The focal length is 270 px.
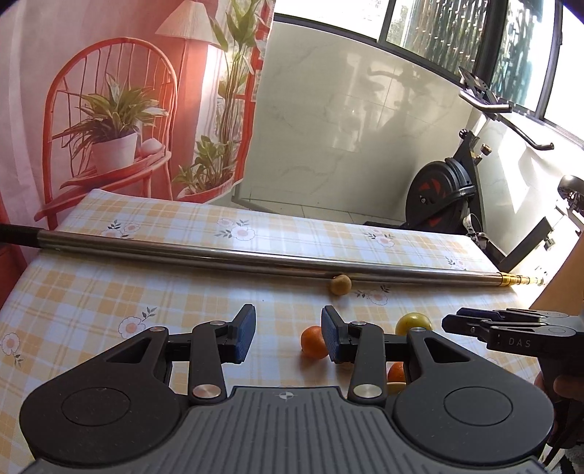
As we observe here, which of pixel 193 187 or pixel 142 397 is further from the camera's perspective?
pixel 193 187

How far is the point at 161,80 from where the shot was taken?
1.843 ft

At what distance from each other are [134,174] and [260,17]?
75.0 centimetres

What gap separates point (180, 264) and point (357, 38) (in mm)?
1383

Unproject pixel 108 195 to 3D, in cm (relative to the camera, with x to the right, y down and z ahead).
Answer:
(-34.4, -9.9, 44.3)

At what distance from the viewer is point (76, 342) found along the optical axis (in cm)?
21.2

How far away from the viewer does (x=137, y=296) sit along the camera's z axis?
28.4 centimetres

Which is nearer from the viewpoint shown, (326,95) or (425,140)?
(326,95)

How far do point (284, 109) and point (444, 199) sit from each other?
880 mm

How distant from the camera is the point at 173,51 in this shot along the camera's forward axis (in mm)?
537

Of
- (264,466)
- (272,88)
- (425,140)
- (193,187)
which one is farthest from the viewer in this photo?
(425,140)

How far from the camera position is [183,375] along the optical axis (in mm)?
226

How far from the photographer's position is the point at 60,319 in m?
0.223

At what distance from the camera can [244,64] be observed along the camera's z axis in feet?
2.778

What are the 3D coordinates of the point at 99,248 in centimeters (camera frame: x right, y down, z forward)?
(-25.2, 0.2, 30.5)

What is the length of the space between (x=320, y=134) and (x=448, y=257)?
1020 millimetres

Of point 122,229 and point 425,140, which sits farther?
point 425,140

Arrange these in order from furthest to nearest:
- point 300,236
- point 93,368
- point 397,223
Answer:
point 397,223 > point 300,236 > point 93,368

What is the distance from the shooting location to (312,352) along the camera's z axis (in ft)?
0.853

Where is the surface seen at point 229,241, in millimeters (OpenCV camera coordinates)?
(-85, -8, 405)

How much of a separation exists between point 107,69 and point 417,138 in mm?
1512

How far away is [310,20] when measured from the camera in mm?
1019

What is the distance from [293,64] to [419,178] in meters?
0.891
